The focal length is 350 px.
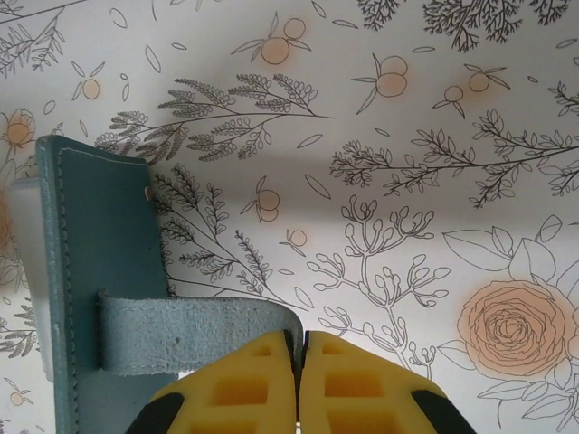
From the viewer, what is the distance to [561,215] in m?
0.125

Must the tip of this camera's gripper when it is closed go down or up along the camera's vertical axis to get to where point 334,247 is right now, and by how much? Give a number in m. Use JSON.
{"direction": "up", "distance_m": 0.023}

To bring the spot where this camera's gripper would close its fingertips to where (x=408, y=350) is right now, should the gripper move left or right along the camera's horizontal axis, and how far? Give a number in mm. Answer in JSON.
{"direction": "right", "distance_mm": 46}

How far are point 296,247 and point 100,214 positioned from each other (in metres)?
0.074

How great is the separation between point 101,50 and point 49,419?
0.198m

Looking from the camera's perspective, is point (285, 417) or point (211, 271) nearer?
point (285, 417)

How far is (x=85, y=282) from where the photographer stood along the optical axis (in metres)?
0.109

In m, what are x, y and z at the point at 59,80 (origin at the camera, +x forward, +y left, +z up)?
(0.166, 0.111, 0.065)

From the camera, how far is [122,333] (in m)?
0.107

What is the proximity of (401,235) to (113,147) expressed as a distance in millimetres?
135

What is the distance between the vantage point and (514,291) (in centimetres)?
13.2

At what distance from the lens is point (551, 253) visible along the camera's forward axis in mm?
127

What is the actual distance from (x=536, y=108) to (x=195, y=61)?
0.132m

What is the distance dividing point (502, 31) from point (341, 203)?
3.26 inches

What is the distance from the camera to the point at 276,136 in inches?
5.71

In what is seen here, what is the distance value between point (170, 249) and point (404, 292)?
0.344 ft

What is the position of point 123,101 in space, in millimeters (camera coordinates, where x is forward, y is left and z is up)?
(159, 77, 52)

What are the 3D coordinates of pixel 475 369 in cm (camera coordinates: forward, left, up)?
(13.8, -7.3, -6.0)

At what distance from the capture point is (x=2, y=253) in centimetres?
18.8

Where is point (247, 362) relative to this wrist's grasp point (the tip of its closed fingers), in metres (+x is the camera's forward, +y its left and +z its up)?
(-0.020, 0.011, 0.005)

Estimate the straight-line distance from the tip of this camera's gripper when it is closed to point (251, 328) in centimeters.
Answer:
1.5

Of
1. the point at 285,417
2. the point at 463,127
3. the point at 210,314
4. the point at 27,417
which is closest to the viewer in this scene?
the point at 285,417

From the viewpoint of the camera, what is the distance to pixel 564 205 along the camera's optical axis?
124 mm

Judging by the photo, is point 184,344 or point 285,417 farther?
point 184,344

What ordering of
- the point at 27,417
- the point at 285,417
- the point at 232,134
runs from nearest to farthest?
the point at 285,417 → the point at 232,134 → the point at 27,417

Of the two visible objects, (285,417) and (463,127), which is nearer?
(285,417)

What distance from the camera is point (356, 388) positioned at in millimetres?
71
